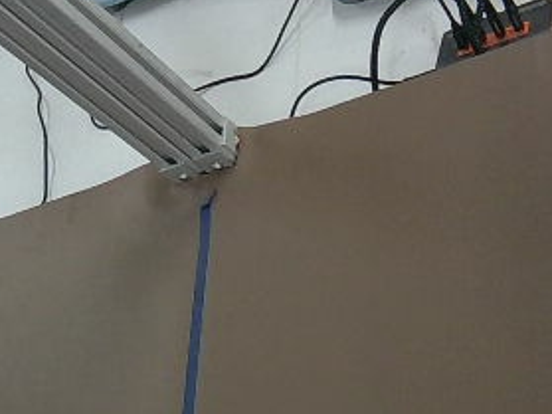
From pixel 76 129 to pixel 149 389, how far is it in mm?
469

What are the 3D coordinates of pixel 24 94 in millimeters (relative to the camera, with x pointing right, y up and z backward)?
(-318, 143, -1151)

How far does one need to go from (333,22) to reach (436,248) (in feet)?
1.210

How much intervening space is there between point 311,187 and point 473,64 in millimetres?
139

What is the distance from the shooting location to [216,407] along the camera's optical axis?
0.621 metres

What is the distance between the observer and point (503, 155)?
23.16 inches

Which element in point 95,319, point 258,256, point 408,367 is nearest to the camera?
point 408,367

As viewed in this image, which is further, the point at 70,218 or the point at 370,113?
the point at 70,218

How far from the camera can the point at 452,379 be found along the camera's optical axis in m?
0.535

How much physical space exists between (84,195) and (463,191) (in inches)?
14.26

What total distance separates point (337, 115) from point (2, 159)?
574 millimetres

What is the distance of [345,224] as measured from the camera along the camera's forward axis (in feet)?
2.071

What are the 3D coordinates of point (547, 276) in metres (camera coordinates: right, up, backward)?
(0.155, -0.040, -0.534)

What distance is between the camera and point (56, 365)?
28.72 inches

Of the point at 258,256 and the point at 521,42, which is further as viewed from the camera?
the point at 258,256

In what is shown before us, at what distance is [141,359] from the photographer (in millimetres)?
680

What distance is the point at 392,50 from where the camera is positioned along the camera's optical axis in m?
0.825

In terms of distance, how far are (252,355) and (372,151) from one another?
16.5 centimetres

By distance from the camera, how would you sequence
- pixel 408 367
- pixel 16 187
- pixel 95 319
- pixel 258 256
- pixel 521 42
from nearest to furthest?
pixel 408 367, pixel 521 42, pixel 258 256, pixel 95 319, pixel 16 187

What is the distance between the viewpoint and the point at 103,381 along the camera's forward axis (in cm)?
69.1

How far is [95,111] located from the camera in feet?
2.168

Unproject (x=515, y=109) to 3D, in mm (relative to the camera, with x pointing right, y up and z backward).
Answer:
(152, 61, -598)

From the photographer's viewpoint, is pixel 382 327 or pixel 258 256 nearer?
pixel 382 327
